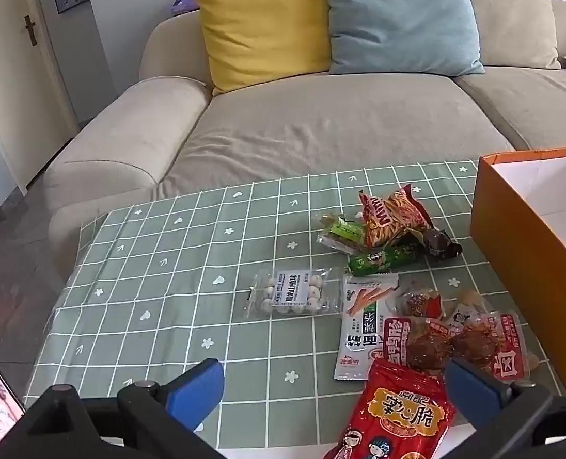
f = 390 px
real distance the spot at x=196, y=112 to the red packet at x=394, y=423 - 101.6 cm.
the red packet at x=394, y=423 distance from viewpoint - 27.6 cm.
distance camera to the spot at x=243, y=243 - 54.1 cm.
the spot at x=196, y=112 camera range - 108.6 cm.
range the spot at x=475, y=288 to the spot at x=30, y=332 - 146.1 cm.
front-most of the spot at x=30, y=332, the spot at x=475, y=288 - The spot at x=475, y=288.
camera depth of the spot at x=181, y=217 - 62.9 cm.
